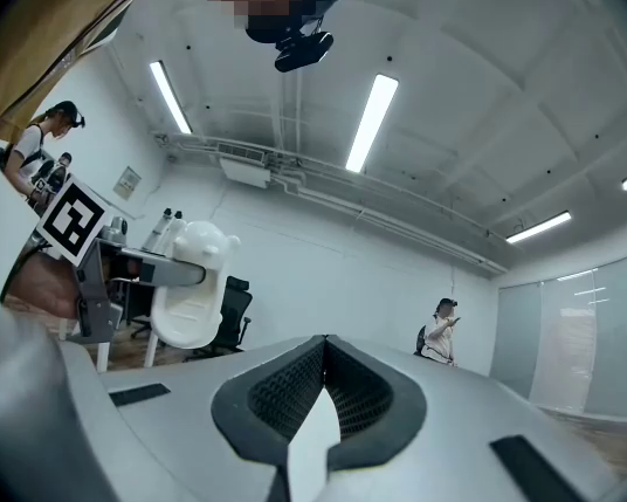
- Which object has the greater depth, the spot at [422, 135] or the spot at [367, 116]?
- The spot at [422, 135] is further away.
- Checking: how far is the spot at [172, 191] from my camera right now? Measure in centimetres.
- 314 centimetres, roughly.
- Say the depth of the spot at [398, 320]. Measure in centimetres.
- It's roughly 282 centimetres from the lens.
- Please tell me the depth of the spot at [401, 342] as seen from the camera. Measure in centimetres.
- About 271 centimetres from the camera.
- Would you say the spot at [428, 277] lies more than 100 centimetres from where the camera is? Answer yes or no.
- yes
- Calculate the distance from the spot at [428, 277] to the spot at [398, 320]. Measure in centimetres.
- It's about 108 centimetres.
